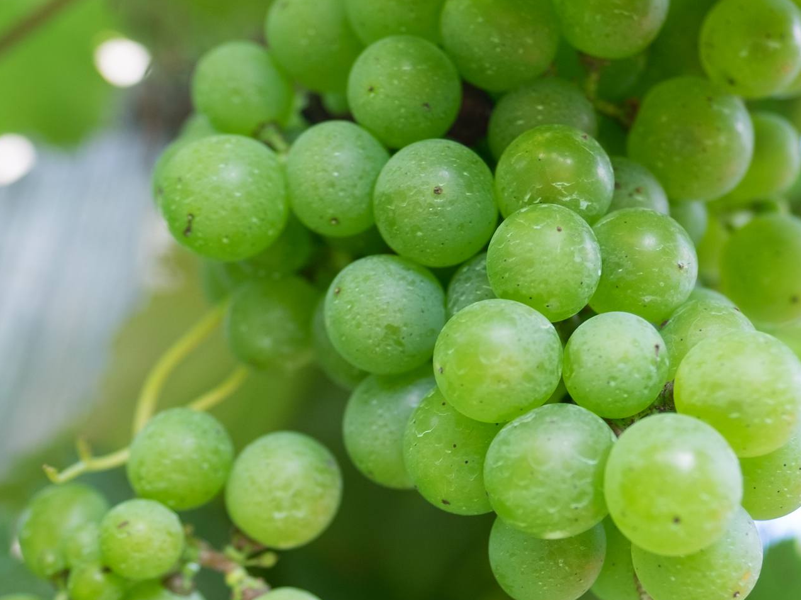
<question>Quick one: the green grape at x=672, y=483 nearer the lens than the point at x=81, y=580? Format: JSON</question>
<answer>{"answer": true}</answer>
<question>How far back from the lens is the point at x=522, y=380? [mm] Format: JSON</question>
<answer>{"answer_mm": 169}</answer>
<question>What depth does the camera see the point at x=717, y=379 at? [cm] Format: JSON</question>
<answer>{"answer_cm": 16.2}</answer>
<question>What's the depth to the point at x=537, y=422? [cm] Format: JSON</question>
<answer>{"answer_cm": 16.7}</answer>
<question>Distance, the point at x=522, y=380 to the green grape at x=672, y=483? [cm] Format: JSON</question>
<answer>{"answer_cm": 2.4}</answer>
